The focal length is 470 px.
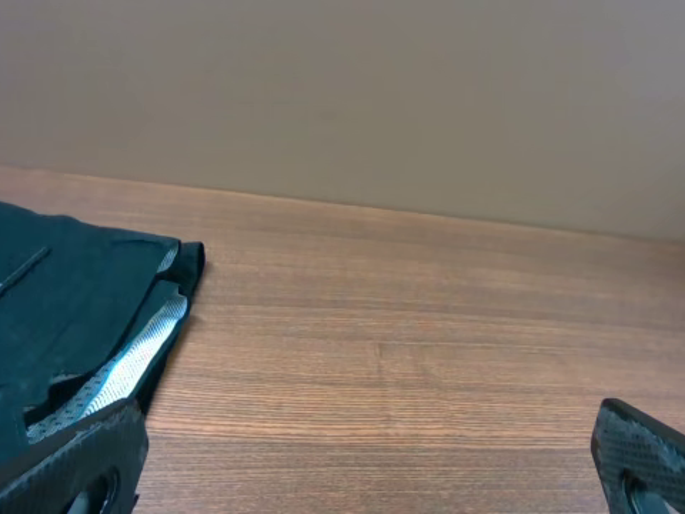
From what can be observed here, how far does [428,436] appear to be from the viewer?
0.309m

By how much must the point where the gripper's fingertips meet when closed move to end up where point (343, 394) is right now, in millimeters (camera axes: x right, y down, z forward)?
(-4, 65, 237)

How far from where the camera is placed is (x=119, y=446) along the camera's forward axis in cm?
8.8

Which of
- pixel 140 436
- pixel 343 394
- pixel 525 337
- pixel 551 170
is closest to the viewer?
pixel 140 436

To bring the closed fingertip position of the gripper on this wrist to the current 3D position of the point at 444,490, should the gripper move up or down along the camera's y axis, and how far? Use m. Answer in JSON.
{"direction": "down", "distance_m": 0.107}

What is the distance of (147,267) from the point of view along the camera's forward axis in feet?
1.213

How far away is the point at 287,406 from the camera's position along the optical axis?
317mm

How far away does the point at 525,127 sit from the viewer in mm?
575

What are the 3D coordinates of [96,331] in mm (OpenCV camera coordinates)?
(-163, 50, 318)

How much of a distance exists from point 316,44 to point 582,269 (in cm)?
41.6

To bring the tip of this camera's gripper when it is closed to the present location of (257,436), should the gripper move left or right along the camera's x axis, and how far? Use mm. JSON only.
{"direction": "left", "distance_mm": 58}

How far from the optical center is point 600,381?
0.378m

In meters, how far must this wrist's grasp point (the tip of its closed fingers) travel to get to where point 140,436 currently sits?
0.047

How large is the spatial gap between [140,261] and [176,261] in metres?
0.033

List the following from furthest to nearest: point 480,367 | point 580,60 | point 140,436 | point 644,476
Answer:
point 580,60, point 480,367, point 140,436, point 644,476

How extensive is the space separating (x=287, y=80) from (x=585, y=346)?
1.395ft

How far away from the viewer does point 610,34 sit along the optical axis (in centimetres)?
51.9

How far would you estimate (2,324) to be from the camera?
1.018 feet

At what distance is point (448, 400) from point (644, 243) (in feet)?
1.655

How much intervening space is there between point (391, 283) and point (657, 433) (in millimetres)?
396

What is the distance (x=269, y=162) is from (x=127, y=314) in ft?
1.005

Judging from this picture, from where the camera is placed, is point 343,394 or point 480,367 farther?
point 480,367

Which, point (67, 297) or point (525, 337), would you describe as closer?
point (67, 297)

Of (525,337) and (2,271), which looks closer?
(2,271)

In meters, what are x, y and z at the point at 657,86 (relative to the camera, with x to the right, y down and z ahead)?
(0.396, -0.215, 0.553)

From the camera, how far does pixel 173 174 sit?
0.592 meters

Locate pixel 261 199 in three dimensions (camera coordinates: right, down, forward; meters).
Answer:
(-0.101, -0.073, 0.597)
